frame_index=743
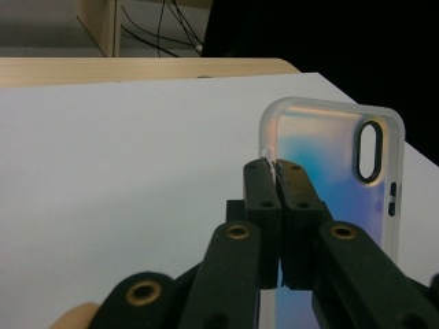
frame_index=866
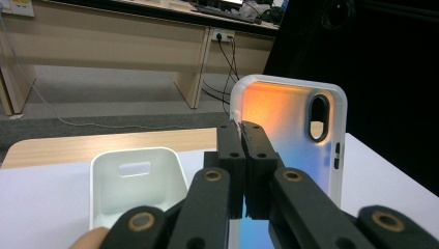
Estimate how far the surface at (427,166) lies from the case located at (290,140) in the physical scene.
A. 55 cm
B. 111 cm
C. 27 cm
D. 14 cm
B. 111 cm
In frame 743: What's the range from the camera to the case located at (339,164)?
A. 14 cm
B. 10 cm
A. 14 cm
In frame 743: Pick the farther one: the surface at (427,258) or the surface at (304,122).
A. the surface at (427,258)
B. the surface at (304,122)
A. the surface at (427,258)
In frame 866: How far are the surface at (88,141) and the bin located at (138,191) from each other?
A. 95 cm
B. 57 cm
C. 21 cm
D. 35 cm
C. 21 cm
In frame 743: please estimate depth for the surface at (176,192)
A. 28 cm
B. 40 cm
A. 28 cm
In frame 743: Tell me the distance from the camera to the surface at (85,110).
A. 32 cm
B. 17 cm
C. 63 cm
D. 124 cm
A. 32 cm
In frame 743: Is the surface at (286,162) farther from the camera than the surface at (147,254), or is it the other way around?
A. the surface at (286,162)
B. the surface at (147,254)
B. the surface at (147,254)
